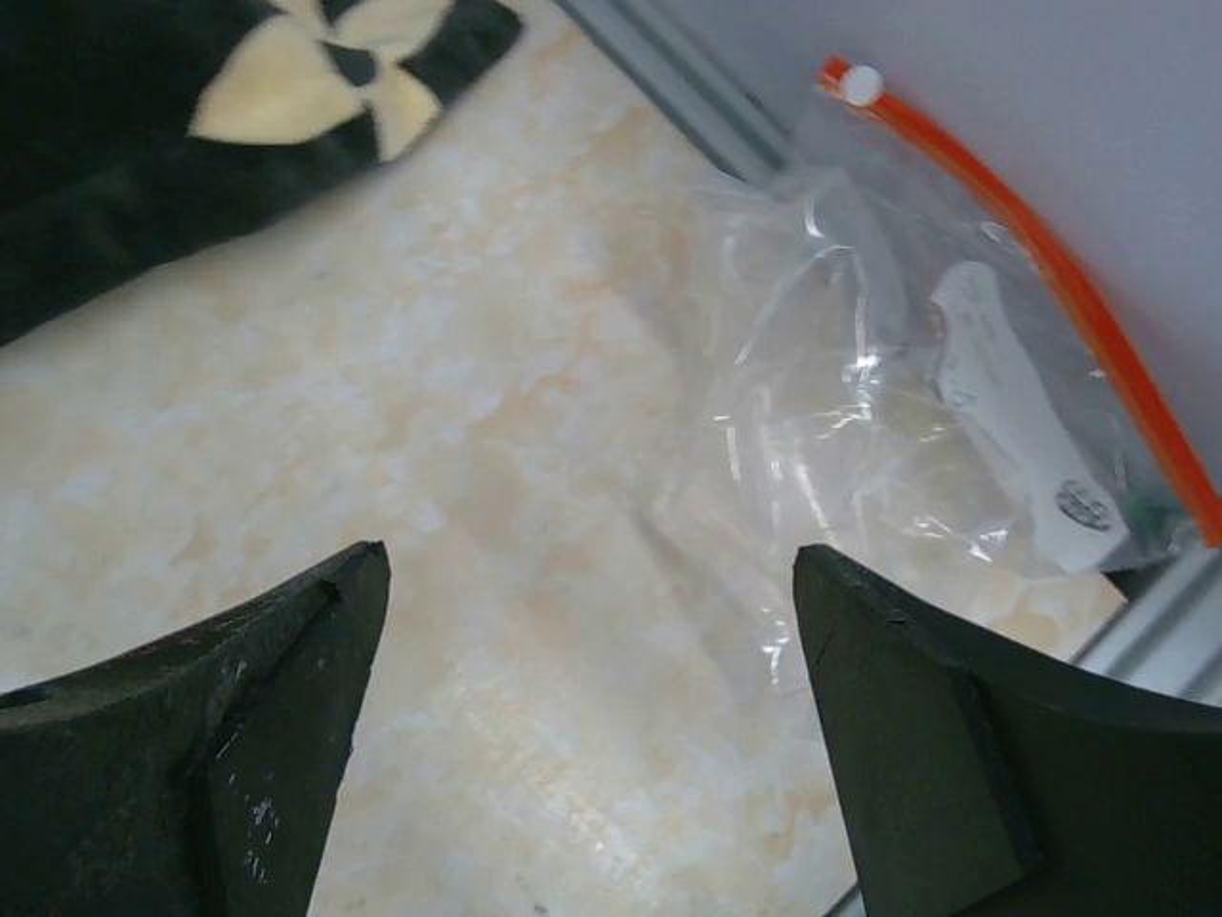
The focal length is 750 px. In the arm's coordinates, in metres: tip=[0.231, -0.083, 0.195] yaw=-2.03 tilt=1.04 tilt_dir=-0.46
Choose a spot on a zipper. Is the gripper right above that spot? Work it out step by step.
Zipper: at (1062, 272)
Where the gripper would land: (601, 580)
Gap right in the picture ≈ 0.187 m
Gap up in the picture ≈ 0.122 m
Picture right, in the arm's axes = (cos(yaw), sin(yaw)) = (cos(-2.03), sin(-2.03)) = (-0.443, -0.896)
Picture up, in the arm's axes = (-sin(yaw), cos(yaw)) = (0.896, -0.443)
Move = gap right * picture right + gap up * picture up = 0.187 * (-0.443, -0.896) + 0.122 * (0.896, -0.443) = (0.026, -0.222) m
Target = tip + move = (0.231, -0.083) + (0.026, -0.222) = (0.257, -0.305) m
Length of the move = sqrt(0.026^2 + (-0.222)^2) = 0.224 m
Lined up (within 0.02 m)? 0.224 >= 0.02, so no
